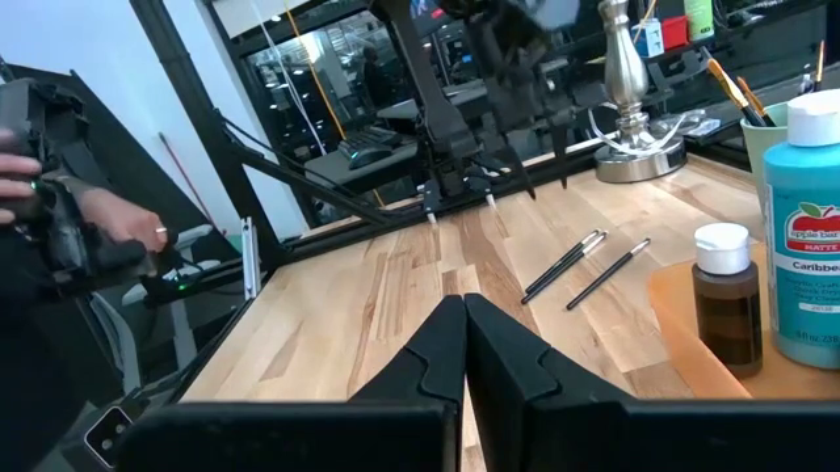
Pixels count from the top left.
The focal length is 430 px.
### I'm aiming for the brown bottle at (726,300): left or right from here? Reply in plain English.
With the gripper as reference, the brown bottle at (726,300) sits to the right.

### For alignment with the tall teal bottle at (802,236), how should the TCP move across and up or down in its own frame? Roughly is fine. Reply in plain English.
To line the gripper up with the tall teal bottle at (802,236) in its own frame, it should move 8 in to the right and 1 in down.

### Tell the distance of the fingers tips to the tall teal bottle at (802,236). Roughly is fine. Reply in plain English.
The distance separating the tall teal bottle at (802,236) from the fingertips is 9 in.

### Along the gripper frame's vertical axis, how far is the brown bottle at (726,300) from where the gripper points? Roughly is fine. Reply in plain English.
The up/down offset of the brown bottle at (726,300) from the tool axis, in the gripper's own frame, is 3 in down.

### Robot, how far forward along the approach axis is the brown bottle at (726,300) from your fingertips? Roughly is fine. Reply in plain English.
The approach depth from the fingertips to the brown bottle at (726,300) is about 5 in.

